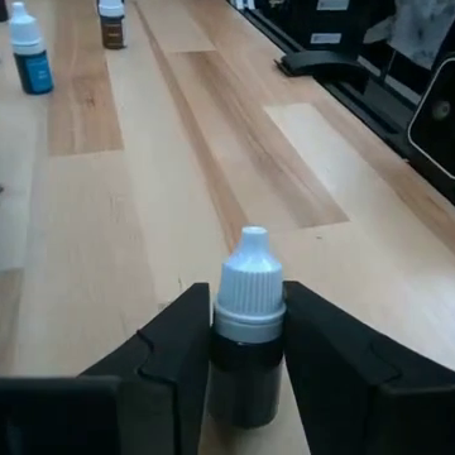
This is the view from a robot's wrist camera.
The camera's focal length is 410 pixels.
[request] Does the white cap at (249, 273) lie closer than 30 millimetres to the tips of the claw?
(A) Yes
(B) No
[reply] (A)
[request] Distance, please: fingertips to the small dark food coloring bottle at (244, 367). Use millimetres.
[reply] 19 millimetres
